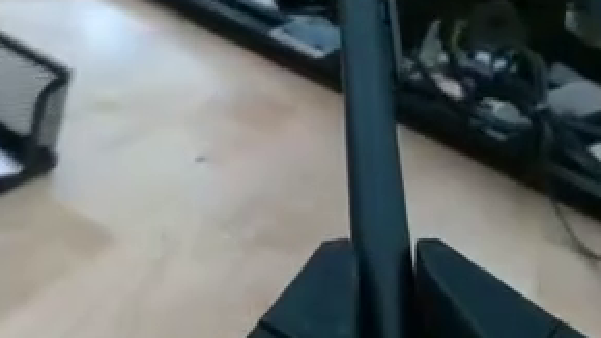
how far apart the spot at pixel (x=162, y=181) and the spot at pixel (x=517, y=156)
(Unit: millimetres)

283 mm.

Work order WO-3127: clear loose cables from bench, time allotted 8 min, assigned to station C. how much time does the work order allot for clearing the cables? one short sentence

The work order allots 8 min.

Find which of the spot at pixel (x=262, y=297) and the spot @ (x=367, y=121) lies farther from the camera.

The spot at pixel (x=262, y=297).

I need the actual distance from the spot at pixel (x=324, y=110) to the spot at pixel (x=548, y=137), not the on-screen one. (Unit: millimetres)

166 mm.

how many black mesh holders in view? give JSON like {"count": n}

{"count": 1}

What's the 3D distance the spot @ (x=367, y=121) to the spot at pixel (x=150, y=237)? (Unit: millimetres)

217 mm.

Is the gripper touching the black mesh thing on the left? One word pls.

No

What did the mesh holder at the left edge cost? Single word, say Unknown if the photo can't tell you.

Unknown

